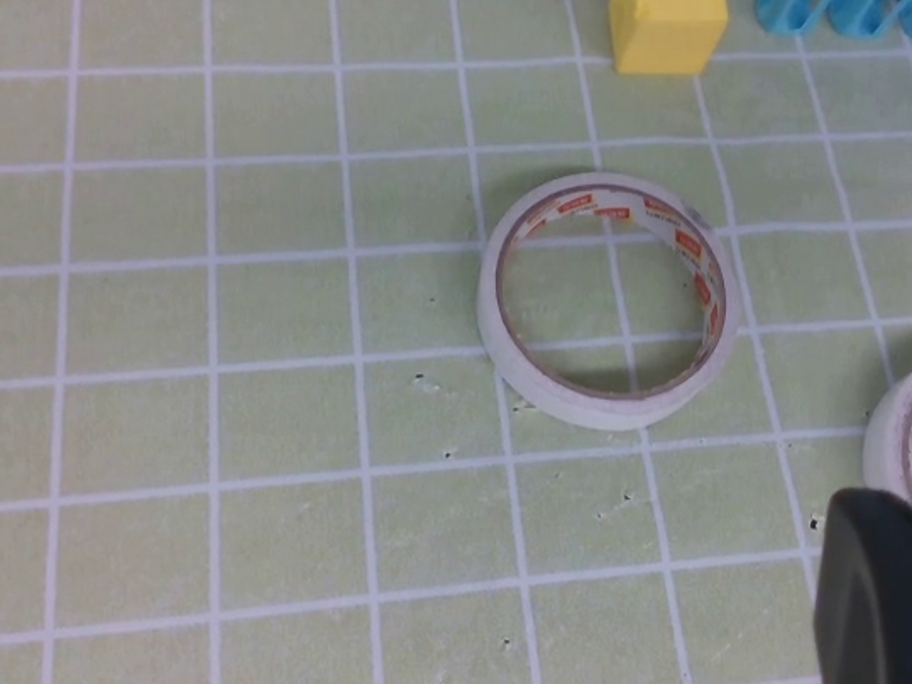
<question>5.1 cm wide hole, the tape roll at <587, 193> pass or not</question>
<answer>No.</answer>
<question>Range to the tape roll at <587, 193>? A rough figure will do.</question>
<answer>42 cm.</answer>
<question>Camera-to-yellow block range? A rough figure will do.</question>
<answer>44 cm.</answer>
